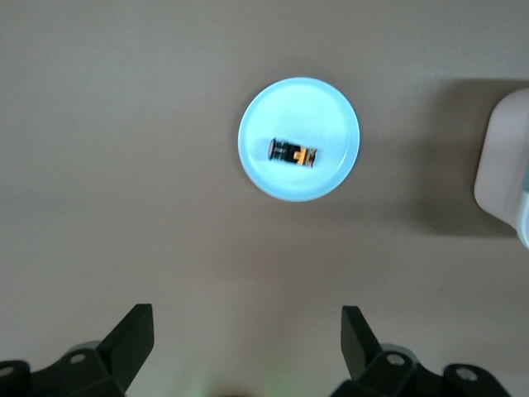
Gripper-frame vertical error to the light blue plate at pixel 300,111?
Move the gripper 0.172 meters up.
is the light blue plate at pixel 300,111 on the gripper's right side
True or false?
True
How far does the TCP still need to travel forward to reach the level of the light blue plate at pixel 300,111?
That'd be 0.343 meters.
